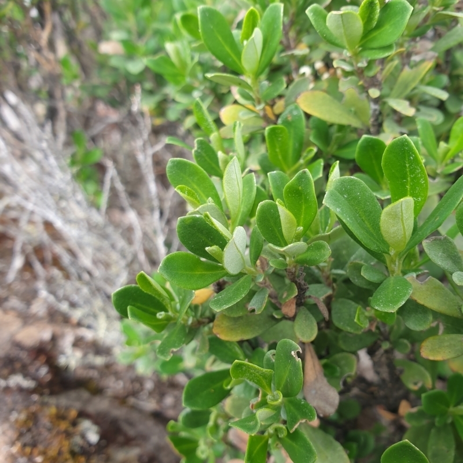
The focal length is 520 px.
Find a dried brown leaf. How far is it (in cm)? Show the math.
Location: (318, 385)
Edge pixels: (305, 344), (328, 415)
Span in the image = √((328 - 305)² + (415 - 344)²) = 75 px
Physical span ≈ 3.1 cm
Distance = focal length × physical span / span in the image = 520 × 3.1 / 75 = 21.5 cm
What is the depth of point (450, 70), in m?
0.282
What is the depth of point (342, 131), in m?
0.246
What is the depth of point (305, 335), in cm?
20.4
